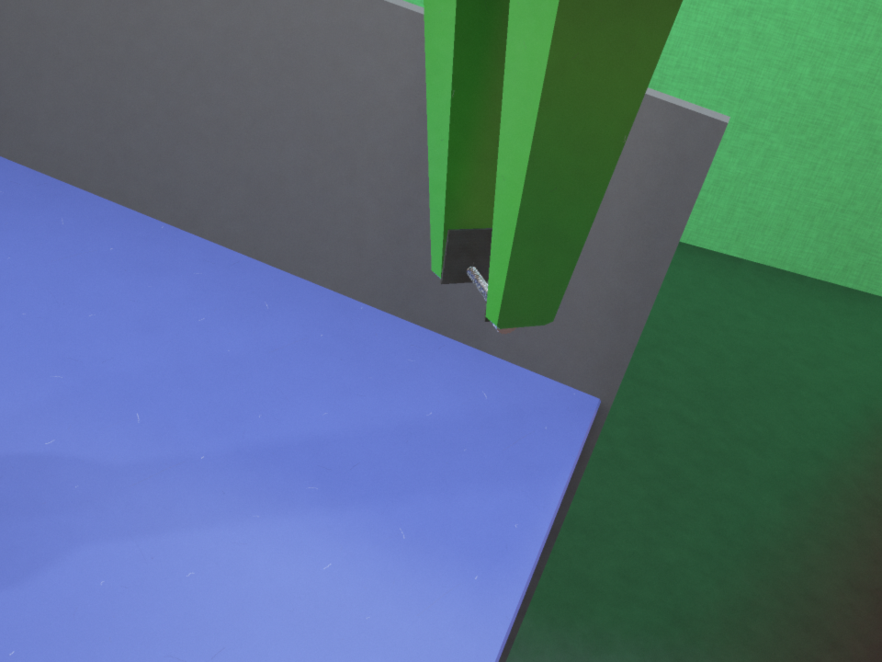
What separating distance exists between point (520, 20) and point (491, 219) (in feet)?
0.224

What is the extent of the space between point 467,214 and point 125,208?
0.831 metres

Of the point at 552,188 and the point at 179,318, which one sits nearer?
the point at 552,188

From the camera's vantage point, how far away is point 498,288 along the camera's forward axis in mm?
270

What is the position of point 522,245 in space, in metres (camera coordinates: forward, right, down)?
(0.262, 0.019, -0.020)

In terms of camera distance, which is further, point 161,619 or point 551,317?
point 161,619

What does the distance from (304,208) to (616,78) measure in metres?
0.776

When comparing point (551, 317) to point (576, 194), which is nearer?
point (576, 194)

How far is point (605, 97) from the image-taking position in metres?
0.247

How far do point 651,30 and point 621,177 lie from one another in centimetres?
66.7

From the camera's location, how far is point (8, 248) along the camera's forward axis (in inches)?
37.17

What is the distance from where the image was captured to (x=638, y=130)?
878 millimetres

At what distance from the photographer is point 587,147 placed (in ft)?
0.830

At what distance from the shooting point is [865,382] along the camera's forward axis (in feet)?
10.651

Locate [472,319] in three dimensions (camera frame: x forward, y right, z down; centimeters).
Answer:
(99.5, 2.9, -1.0)

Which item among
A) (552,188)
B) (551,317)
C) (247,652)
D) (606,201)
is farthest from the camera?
(606,201)

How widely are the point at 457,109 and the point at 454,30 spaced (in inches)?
0.78

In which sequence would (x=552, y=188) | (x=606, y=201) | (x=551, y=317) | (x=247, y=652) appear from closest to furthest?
(x=552, y=188) → (x=551, y=317) → (x=247, y=652) → (x=606, y=201)

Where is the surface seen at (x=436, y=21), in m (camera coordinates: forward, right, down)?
(0.278, -0.001, -0.078)

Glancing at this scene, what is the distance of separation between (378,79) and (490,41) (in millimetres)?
671

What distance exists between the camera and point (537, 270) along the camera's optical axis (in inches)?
10.59

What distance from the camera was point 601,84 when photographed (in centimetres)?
24.4

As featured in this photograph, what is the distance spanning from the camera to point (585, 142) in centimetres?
25.2
